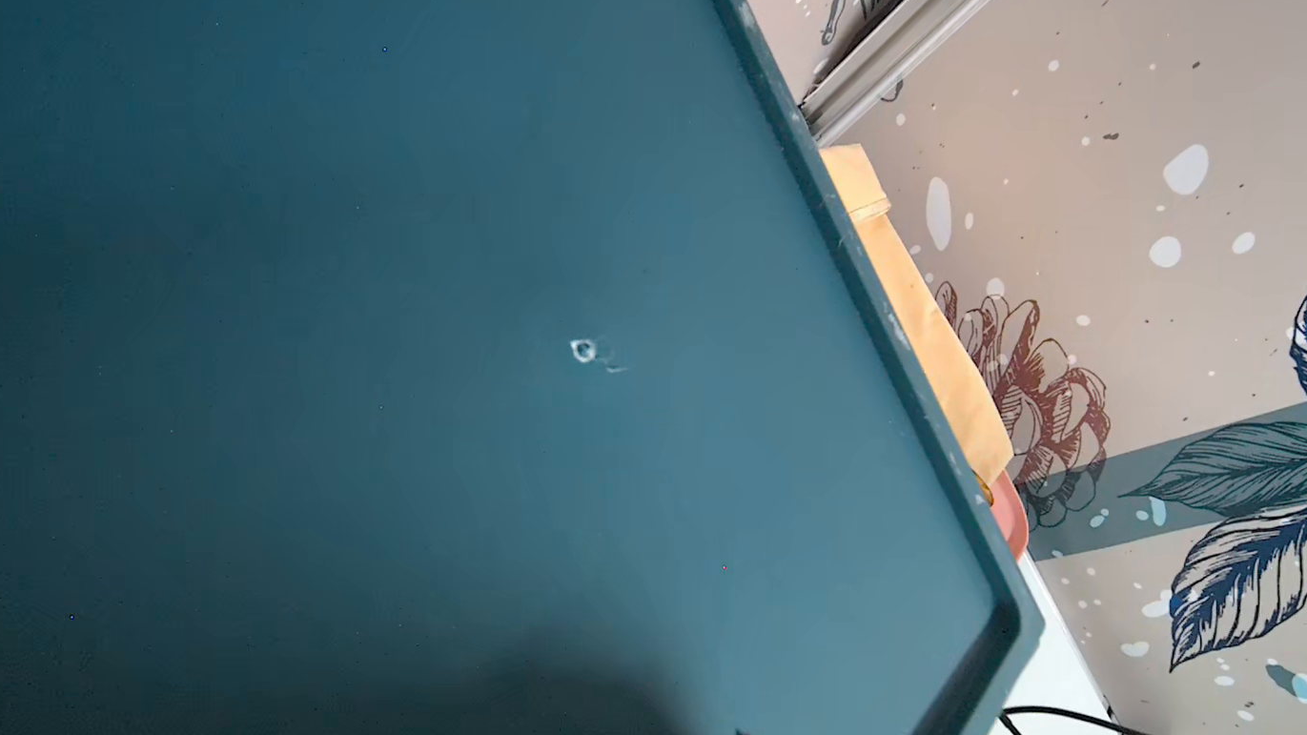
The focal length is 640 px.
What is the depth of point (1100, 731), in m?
0.610
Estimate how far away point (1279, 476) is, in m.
0.550
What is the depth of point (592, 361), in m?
0.109
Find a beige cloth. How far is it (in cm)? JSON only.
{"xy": [967, 403], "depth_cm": 59.3}
